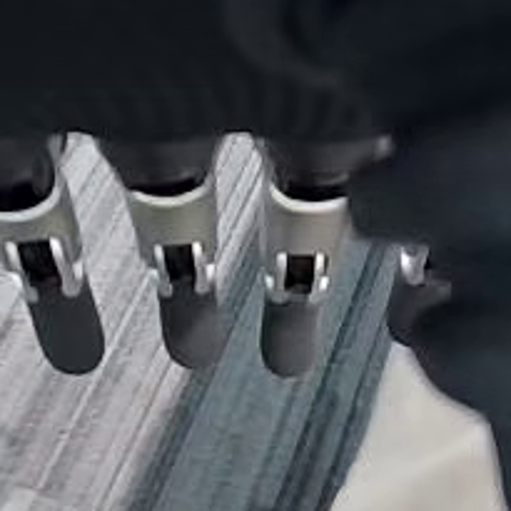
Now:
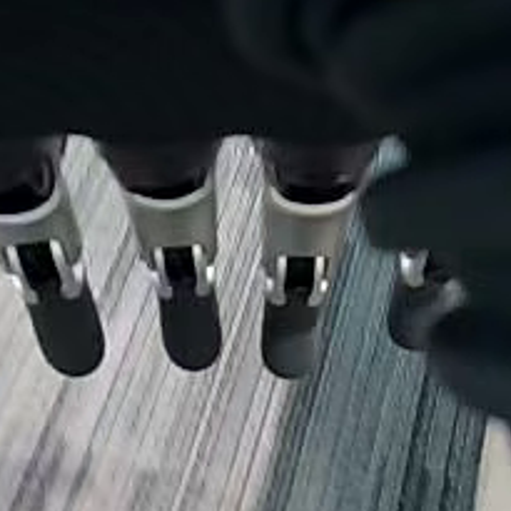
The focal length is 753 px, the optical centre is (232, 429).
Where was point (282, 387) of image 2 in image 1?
hidden
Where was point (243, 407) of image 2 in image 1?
hidden
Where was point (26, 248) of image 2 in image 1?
on the gripper
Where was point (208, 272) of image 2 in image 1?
on the gripper
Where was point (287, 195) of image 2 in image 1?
on the gripper
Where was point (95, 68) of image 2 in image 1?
on the gripper
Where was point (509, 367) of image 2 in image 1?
on the gripper
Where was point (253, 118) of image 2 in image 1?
on the gripper
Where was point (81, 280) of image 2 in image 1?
on the gripper
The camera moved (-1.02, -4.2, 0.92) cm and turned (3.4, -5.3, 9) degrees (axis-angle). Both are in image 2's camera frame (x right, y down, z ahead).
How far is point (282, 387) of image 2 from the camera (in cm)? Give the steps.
In image 1: hidden, so can't triangulate
Depth ≈ 58.8 cm
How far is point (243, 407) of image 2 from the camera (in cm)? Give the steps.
In image 1: hidden, so can't triangulate
Depth ≈ 57.6 cm
